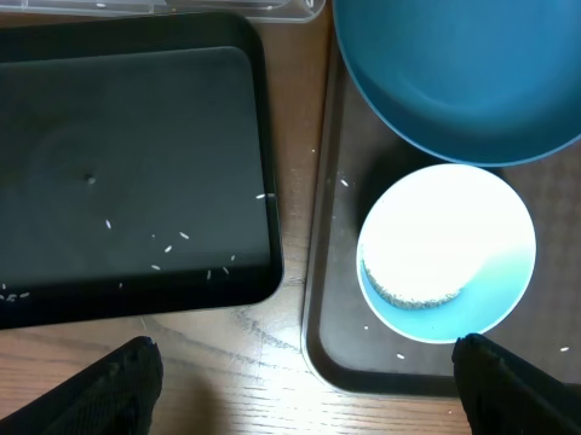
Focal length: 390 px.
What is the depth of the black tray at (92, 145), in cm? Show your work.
Physical size ≈ 20.3 cm
Edges: (77, 24), (99, 316)
Apparent size = √((99 - 77)² + (316 - 24)²) = 293 px
Depth = focal length × physical size / apparent size = 390 × 20.3 / 293 = 27.0 cm
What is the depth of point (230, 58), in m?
0.276
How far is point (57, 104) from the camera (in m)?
0.275
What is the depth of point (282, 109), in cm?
28.4
